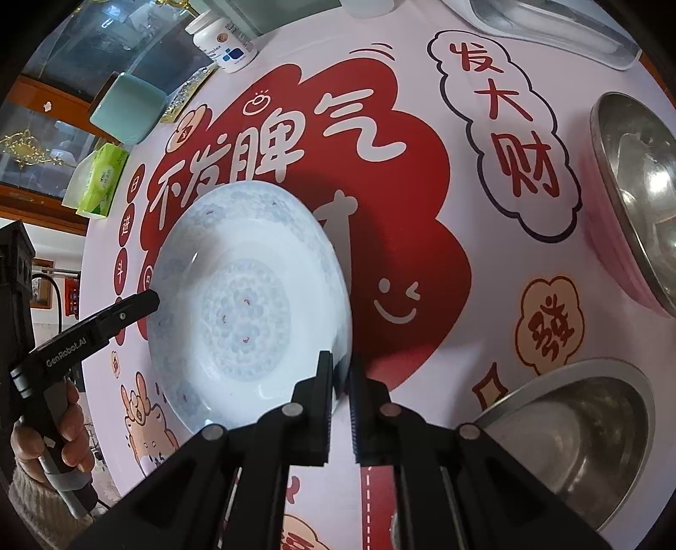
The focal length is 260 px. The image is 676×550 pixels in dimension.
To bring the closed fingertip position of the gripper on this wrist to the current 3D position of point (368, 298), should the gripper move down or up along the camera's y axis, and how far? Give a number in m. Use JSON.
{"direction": "up", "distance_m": 0.032}

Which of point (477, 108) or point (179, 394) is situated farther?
point (179, 394)

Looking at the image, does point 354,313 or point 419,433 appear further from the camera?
point 354,313

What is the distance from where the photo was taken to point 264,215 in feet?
0.496

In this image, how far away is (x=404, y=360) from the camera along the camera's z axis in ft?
0.444

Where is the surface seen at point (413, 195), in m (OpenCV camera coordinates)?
(0.044, -0.056, 0.140)

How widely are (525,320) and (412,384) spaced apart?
73mm

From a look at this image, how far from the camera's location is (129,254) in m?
0.252

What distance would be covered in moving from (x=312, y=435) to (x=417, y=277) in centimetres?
9.8

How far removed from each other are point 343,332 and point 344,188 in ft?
0.305

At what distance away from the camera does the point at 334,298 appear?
12.6 cm

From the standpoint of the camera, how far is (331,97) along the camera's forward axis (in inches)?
6.56

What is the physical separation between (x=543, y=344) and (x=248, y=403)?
0.189 meters

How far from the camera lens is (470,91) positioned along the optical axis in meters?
0.129

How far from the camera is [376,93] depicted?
0.504 ft

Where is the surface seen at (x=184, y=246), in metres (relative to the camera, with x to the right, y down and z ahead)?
(-0.119, -0.034, 0.171)

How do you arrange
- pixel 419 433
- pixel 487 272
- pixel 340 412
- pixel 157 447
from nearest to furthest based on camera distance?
1. pixel 419 433
2. pixel 487 272
3. pixel 340 412
4. pixel 157 447

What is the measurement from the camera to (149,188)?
9.84 inches

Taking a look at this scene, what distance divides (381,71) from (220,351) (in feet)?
0.839

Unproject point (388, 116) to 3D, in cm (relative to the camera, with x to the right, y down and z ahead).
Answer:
(3.5, -12.3, 14.9)

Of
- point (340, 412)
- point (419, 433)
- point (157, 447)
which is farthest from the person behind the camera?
point (157, 447)

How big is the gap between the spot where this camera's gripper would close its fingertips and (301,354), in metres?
0.028

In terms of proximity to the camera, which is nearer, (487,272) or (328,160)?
(487,272)

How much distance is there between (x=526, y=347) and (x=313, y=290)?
12.4 centimetres

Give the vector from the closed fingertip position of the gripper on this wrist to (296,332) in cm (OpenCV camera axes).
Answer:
(-2.6, -1.2, 1.9)

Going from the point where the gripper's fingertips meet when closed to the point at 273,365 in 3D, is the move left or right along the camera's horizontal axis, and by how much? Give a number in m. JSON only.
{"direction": "left", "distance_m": 0.043}

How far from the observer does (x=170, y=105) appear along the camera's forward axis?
0.864 feet
